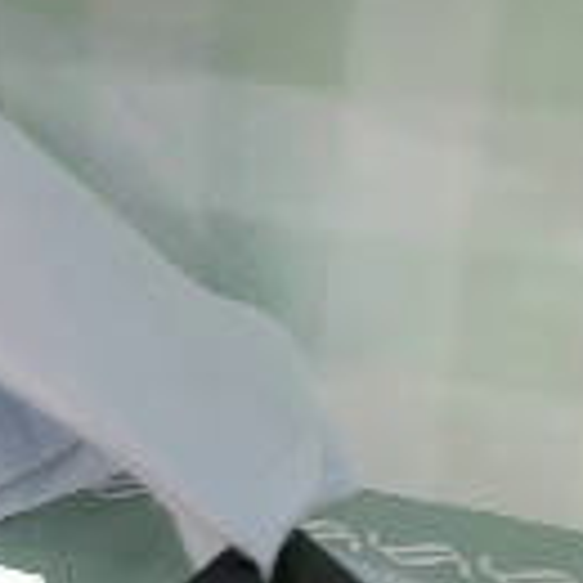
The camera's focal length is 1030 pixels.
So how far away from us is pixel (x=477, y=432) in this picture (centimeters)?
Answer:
30.6 centimeters
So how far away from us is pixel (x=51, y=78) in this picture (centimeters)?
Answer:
31.8 centimeters
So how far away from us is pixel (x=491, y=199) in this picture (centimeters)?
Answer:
28.7 centimeters
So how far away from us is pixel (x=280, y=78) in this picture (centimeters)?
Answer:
29.6 centimeters
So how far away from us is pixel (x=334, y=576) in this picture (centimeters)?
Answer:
16.5 centimeters
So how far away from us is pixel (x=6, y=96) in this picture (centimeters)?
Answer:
32.4 centimeters
